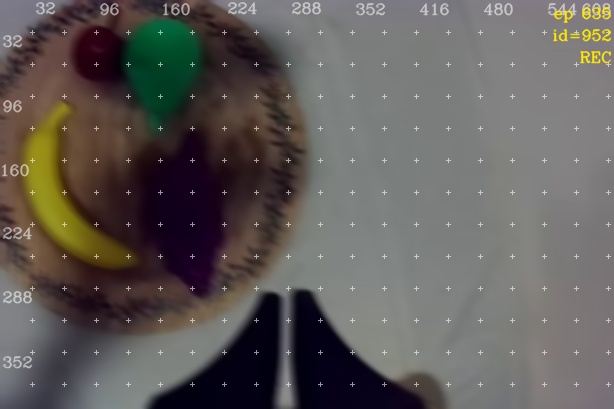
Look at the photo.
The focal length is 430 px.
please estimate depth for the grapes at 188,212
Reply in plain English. The scene depth at the grapes at 188,212 is 31.3 centimeters.
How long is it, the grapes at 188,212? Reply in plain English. Physically, the grapes at 188,212 are about 11.8 centimeters in length.
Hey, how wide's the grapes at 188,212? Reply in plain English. In reality, the grapes at 188,212 are 6.1 centimeters wide.
